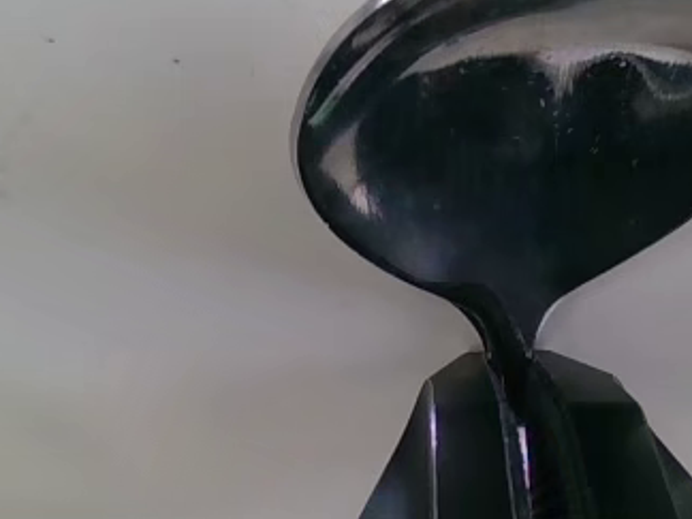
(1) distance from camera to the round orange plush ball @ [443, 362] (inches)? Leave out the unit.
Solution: not in view
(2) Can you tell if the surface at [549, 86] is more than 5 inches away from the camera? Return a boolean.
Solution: false
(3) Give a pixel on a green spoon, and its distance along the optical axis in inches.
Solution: no green spoon in this image
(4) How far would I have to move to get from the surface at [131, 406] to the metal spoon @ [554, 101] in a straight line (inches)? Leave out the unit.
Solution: 2.6
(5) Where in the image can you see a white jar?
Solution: no white jar visible
